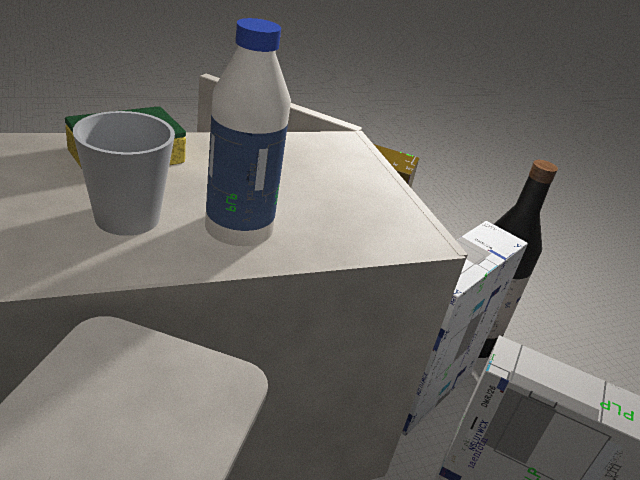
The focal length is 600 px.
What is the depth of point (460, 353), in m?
0.74
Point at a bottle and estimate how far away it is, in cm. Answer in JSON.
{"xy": [247, 138], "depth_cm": 42.0}
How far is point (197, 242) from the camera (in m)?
0.47
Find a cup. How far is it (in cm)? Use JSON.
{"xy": [124, 175], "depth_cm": 42.2}
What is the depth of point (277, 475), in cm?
61.3
